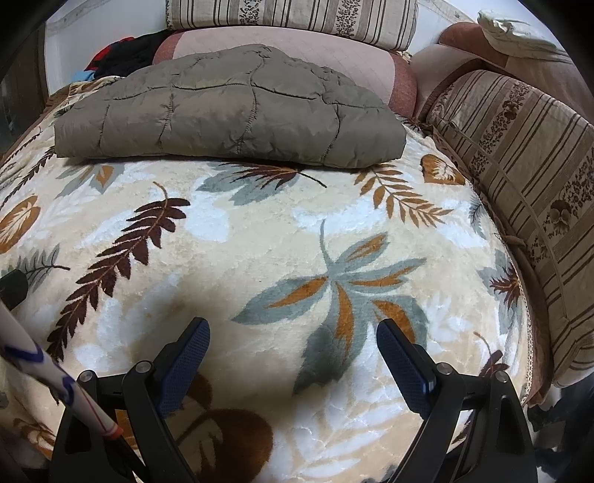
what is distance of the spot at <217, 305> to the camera 15.4 cm.
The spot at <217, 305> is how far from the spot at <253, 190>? 13.3 cm.
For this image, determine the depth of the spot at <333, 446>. 11.2 cm.
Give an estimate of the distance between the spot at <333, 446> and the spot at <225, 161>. 30.9 cm.
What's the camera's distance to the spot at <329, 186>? 26.4 cm.
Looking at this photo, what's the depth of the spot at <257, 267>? 18.0 cm.
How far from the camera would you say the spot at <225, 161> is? 26.0 cm.
